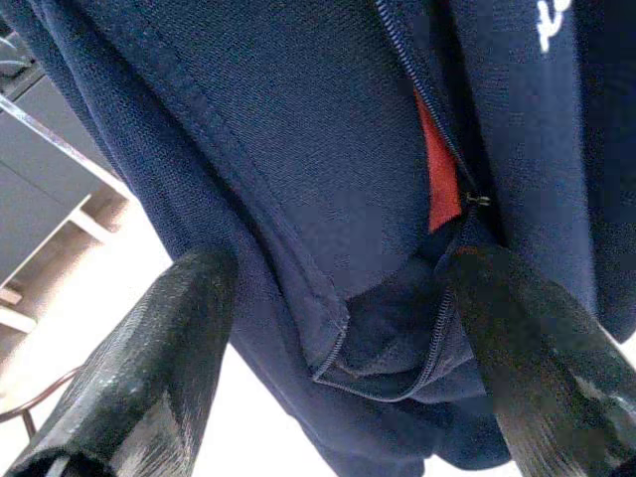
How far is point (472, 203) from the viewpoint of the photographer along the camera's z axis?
0.110m

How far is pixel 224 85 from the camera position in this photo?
83 mm

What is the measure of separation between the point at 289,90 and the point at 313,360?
9.4cm

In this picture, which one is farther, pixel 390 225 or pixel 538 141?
pixel 390 225

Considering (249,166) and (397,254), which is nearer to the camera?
(249,166)

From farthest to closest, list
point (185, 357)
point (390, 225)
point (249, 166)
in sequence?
point (390, 225) → point (249, 166) → point (185, 357)

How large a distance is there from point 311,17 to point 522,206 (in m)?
0.065

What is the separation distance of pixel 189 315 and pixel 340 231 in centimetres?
5.4

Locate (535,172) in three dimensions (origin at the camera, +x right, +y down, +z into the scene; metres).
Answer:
(0.046, -0.014, 0.086)

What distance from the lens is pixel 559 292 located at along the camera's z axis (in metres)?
0.072

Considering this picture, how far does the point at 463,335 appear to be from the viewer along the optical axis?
0.115m

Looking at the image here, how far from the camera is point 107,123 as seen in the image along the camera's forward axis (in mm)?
87

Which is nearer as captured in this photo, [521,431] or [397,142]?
[521,431]

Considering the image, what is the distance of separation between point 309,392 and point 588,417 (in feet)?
0.347

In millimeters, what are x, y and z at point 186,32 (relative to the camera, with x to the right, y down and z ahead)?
(-27, -40, 78)

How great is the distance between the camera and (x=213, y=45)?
0.080 m

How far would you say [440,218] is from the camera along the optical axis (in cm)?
11.8

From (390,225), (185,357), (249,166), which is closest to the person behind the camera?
(185,357)

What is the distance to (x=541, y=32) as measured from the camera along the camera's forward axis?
0.076m

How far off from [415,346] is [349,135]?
7.0cm

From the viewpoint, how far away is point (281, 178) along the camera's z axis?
0.319 ft

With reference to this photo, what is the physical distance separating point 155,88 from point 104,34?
0.013 metres

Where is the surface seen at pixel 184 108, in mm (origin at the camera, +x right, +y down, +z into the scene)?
(-30, -28, 86)
